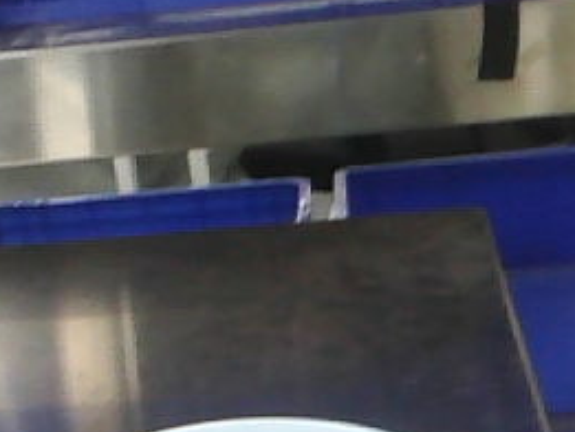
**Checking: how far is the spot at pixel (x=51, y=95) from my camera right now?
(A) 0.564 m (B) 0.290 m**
(A)

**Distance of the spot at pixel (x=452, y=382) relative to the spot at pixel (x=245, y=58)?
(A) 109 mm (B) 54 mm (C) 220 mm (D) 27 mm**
(C)

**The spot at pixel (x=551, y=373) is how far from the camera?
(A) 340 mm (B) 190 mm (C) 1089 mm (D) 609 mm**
(C)

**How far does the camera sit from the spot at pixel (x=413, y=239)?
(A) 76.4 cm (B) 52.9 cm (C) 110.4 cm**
(B)

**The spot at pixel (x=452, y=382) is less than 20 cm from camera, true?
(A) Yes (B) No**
(B)

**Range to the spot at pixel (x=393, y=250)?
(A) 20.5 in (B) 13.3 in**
(A)

